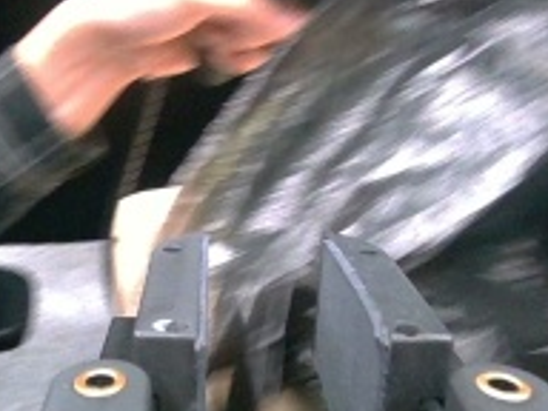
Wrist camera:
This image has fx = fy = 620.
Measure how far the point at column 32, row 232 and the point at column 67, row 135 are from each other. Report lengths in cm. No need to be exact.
approximately 101 centimeters
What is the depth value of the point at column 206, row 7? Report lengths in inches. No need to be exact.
approximately 12 inches
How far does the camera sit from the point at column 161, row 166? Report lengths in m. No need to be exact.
approximately 1.18 meters
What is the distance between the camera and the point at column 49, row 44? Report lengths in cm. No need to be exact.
approximately 33 centimeters
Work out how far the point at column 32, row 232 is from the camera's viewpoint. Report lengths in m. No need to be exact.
approximately 1.26 meters
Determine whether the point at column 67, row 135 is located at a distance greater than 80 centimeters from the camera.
no
